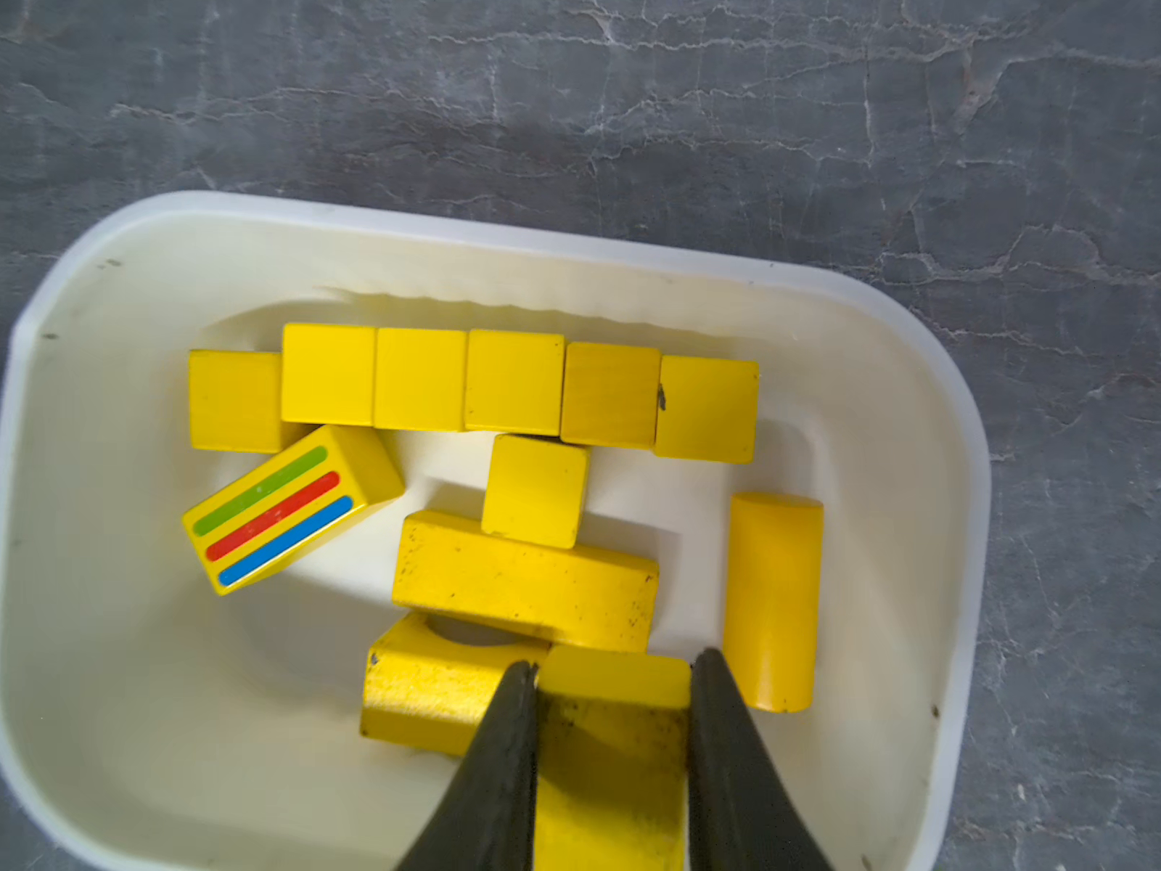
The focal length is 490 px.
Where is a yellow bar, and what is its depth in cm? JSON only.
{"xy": [611, 753], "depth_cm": 7.8}
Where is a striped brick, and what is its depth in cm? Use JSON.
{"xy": [279, 512], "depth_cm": 15.7}
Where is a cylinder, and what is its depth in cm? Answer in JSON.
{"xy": [772, 603], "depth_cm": 15.6}
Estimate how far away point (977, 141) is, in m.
0.18
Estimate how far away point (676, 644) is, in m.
0.18
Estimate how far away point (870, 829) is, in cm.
12.7
